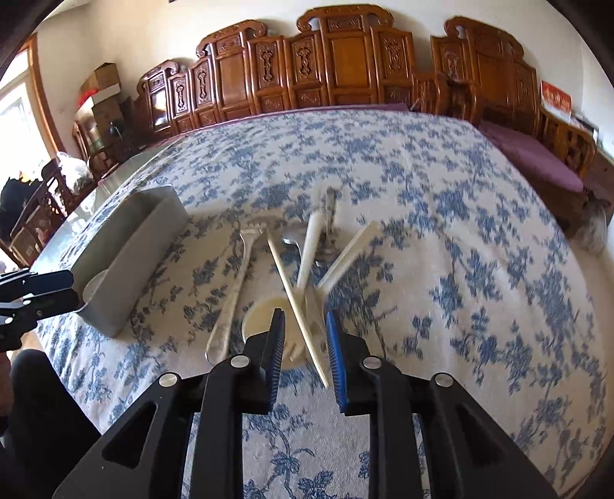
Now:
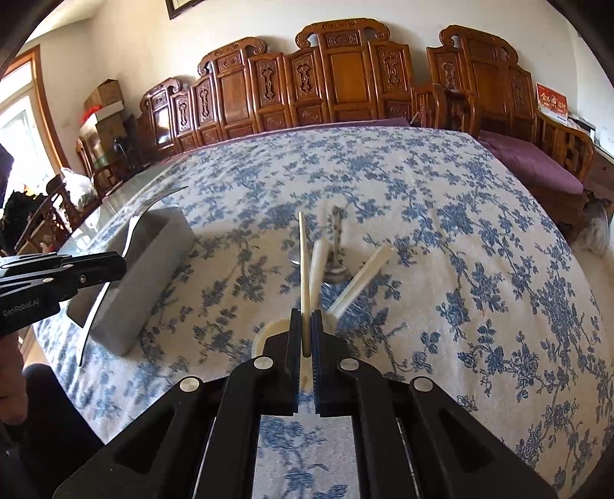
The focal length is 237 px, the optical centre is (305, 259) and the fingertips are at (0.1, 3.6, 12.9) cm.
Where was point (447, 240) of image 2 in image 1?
[443, 225]
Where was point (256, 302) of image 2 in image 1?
[246, 281]
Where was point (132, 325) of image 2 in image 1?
[123, 306]
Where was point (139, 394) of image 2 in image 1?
[128, 375]
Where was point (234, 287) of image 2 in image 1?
[225, 267]
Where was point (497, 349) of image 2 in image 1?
[490, 338]
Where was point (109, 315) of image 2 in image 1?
[99, 296]
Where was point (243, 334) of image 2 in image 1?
[232, 313]
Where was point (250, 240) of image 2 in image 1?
[243, 220]
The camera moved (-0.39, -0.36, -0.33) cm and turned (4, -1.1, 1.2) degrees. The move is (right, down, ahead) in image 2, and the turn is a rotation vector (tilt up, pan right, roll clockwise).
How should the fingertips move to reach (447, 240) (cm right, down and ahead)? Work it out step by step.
In image 1: (443, 225)
Lens distortion: too large to triangulate
Estimated depth ≈ 22.6 cm
Right of the camera ≈ 15.6 cm
Down from the camera ≈ -2.1 cm
From the fingertips = (right, down, depth) - fingertips = (15.6, -2.1, 22.6) - (0.1, 3.6, 12.9) = (15.5, -5.7, 9.7) cm
Between the fingers? no
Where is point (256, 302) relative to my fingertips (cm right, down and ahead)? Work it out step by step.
In image 1: (246, 281)
Lens distortion: small
With the camera's turn undone = (246, 281) rotated by (-4, 1.1, -1.2) degrees = (251, 299)
Shift in x = 251 - 256 = -5 px, too small to triangulate
Estimated depth ≈ 21.6 cm
Right of the camera ≈ -4.6 cm
Down from the camera ≈ 4.1 cm
From the fingertips = (right, down, depth) - fingertips = (-4.6, 4.1, 21.6) - (0.1, 3.6, 12.9) = (-4.7, 0.5, 8.7) cm
Between the fingers? no
